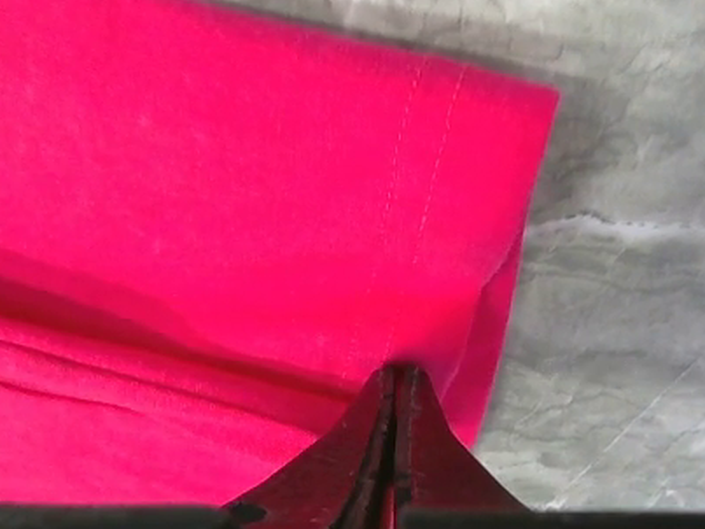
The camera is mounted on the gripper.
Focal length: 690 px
Prompt: The point at column 177, row 146 — depth, in inches?
Response: 5.6

Prompt: The point at column 282, row 81 — depth, in inches?
Response: 5.1

Prompt: The point at column 21, row 405 — depth, in inches?
Response: 7.6

Prompt: The point at column 670, row 356 — depth, in inches?
Response: 5.7

Prompt: The point at column 118, row 205 — depth, in inches?
Response: 6.0

